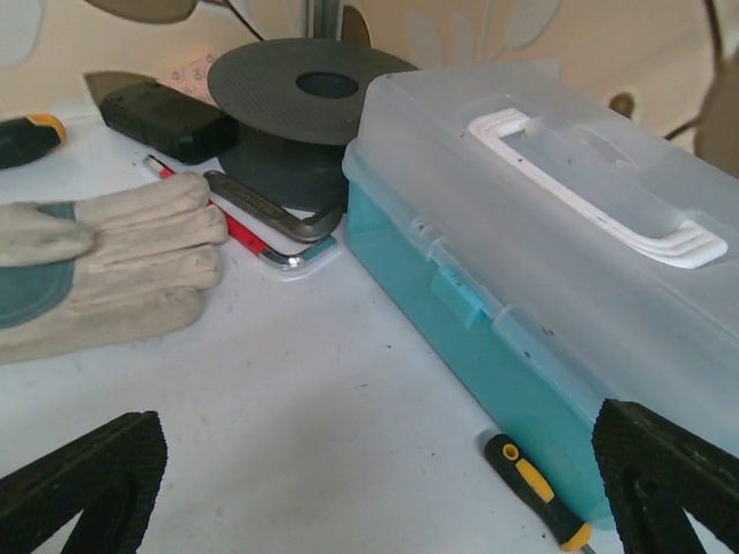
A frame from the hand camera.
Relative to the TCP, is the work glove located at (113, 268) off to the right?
No

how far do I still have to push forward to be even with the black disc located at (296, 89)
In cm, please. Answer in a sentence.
The black disc located at (296, 89) lies ahead of the gripper tips, along the gripper axis, by 33.1 cm.

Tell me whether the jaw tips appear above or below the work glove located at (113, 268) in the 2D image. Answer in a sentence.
In the 2D image, the jaw tips are below the work glove located at (113, 268).

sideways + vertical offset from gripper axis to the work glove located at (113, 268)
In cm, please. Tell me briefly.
Go 16.8 cm left and 5.3 cm down.

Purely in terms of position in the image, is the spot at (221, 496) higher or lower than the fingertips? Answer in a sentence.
The spot at (221, 496) is lower in the image.

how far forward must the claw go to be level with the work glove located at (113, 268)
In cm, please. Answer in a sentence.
For the fingertips to be even with the work glove located at (113, 268), the arm must advance 18.6 cm.

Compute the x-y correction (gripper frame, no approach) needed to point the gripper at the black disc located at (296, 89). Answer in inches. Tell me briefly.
Go 2.6 in left and 1.7 in up.

